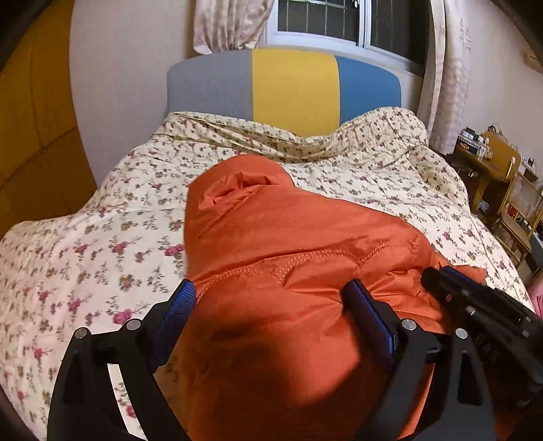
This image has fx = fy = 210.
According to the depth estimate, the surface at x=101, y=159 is 116.3 cm from the camera.
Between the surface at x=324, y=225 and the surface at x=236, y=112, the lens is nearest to the surface at x=324, y=225.
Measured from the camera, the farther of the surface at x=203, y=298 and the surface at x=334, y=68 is the surface at x=334, y=68.
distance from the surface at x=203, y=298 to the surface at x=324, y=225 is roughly 7.9 cm
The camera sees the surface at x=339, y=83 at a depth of 74.2 cm.
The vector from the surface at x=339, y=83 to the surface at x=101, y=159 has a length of 168.2 cm.
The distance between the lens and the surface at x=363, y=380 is 6.6 cm.
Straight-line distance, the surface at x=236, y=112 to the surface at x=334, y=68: 49.8 cm.
